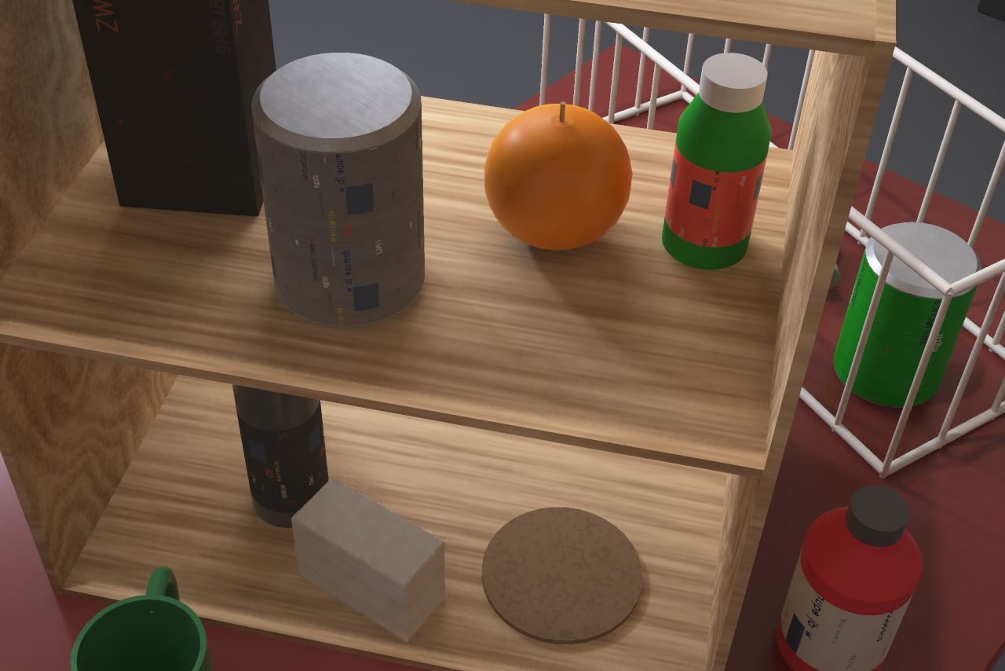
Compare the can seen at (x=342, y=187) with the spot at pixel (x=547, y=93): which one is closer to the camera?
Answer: The can seen at (x=342, y=187).
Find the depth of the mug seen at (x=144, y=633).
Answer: 69.2 centimeters.
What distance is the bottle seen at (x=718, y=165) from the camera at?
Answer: 61.1 centimeters.
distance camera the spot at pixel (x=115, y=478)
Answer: 81.1 centimeters.
